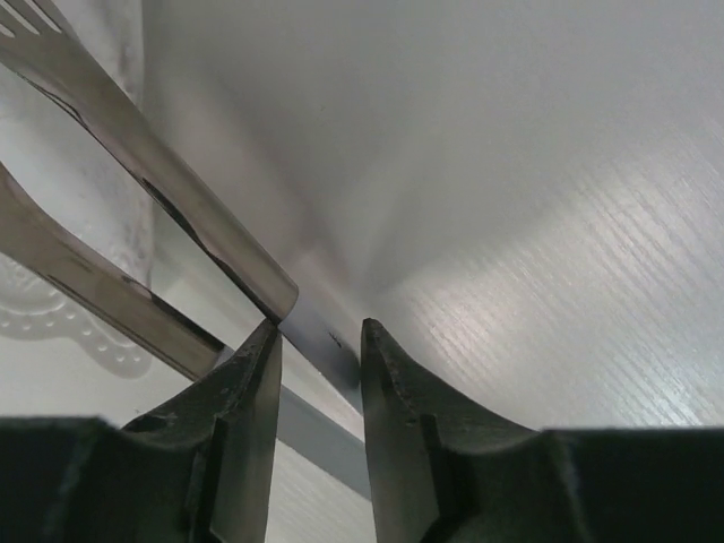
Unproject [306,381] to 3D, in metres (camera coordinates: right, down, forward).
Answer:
(-0.021, 0.041, 0.181)

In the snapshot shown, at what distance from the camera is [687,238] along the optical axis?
0.130 m

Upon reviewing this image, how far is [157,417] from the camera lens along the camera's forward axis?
2.86 inches

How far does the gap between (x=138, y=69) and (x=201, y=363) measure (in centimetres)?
8.8

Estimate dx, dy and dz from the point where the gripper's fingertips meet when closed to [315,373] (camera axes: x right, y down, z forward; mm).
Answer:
(-5, 21, 29)

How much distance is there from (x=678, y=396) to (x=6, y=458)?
0.563ft

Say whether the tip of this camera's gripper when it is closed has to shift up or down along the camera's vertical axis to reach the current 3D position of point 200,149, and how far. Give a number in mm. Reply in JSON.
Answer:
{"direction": "up", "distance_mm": 54}

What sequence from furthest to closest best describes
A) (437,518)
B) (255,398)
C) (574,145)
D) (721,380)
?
(721,380), (574,145), (255,398), (437,518)

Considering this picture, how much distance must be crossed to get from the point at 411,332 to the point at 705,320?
0.082m

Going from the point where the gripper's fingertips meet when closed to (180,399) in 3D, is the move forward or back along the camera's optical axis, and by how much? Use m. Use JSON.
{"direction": "back", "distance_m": 0.065}

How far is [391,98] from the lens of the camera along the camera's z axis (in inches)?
5.07

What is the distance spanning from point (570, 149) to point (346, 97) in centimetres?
5.9

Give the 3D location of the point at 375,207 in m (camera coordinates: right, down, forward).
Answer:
(0.003, -0.019, 0.145)

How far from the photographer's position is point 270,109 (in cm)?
13.7

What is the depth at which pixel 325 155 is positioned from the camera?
5.52 inches

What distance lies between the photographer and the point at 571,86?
0.390ft

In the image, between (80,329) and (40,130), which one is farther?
(80,329)

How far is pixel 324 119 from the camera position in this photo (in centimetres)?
13.5

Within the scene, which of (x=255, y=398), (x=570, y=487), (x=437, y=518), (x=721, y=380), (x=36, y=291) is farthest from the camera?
(x=36, y=291)

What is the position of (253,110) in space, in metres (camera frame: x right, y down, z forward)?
(-0.031, -0.046, 0.138)

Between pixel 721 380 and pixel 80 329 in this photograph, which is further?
pixel 80 329

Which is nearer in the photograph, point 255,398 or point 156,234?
point 255,398

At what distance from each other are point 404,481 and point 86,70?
128mm

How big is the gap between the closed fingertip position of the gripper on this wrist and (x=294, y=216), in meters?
0.035

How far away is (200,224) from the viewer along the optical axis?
13.3 cm

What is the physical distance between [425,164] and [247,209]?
5.8cm

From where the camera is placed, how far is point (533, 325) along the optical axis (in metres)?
0.152
